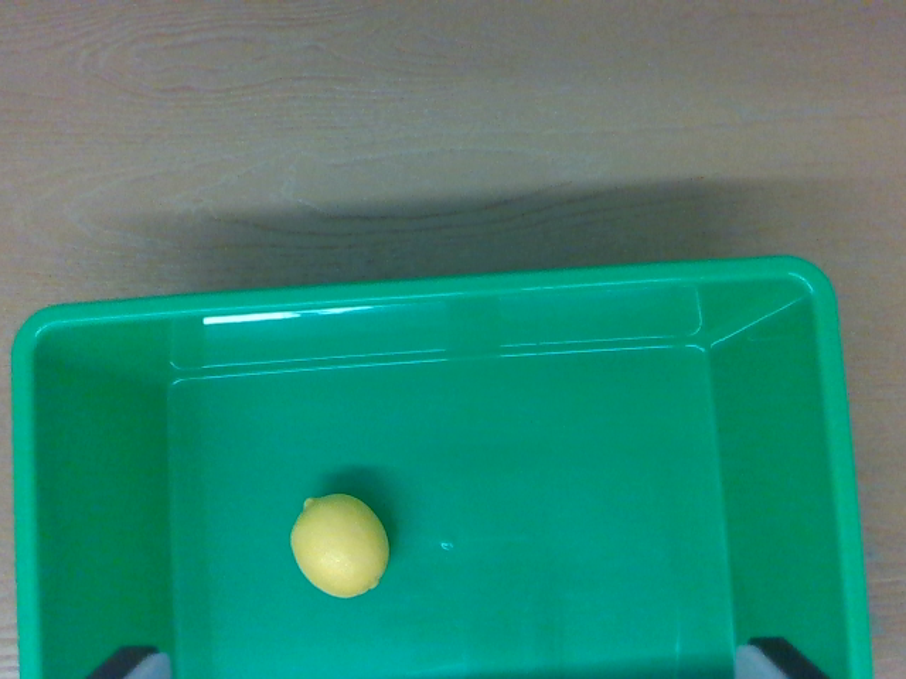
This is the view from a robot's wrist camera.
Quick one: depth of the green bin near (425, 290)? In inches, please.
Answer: 16.6in.
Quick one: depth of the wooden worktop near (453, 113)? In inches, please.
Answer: 22.1in.
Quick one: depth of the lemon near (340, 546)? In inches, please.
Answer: 19.2in.
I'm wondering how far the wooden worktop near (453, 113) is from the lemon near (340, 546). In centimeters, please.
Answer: 28.2cm.
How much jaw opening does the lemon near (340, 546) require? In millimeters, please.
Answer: 59mm.
